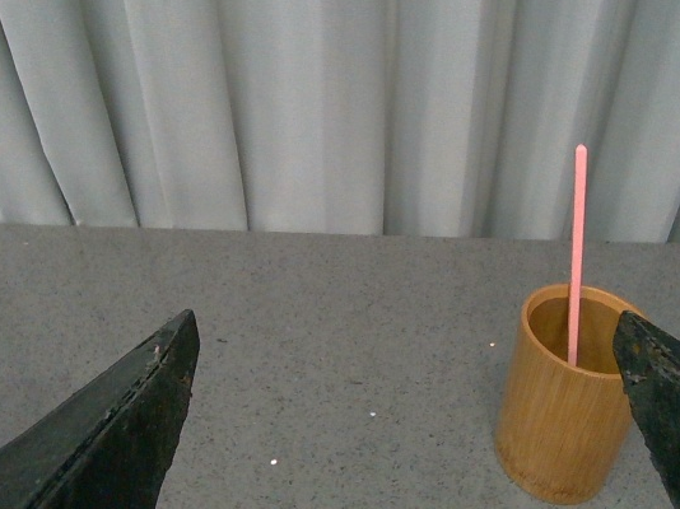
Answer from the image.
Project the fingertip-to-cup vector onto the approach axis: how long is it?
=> 12.4 cm
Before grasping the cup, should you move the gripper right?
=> yes
